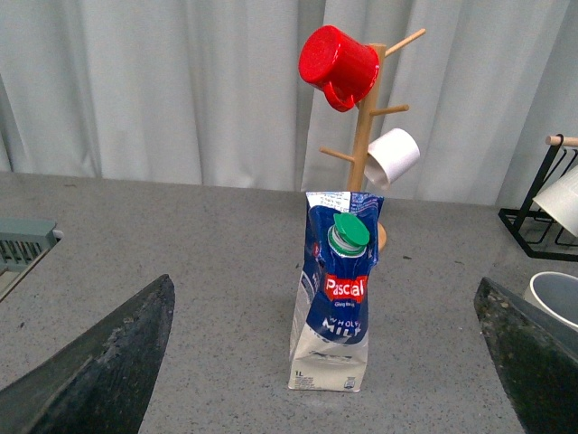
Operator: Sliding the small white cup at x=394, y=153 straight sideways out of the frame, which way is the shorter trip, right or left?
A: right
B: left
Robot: A
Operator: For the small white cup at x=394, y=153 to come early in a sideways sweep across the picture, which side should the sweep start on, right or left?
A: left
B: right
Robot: B
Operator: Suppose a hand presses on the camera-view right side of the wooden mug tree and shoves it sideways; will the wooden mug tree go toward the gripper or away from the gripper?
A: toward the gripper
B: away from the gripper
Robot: A
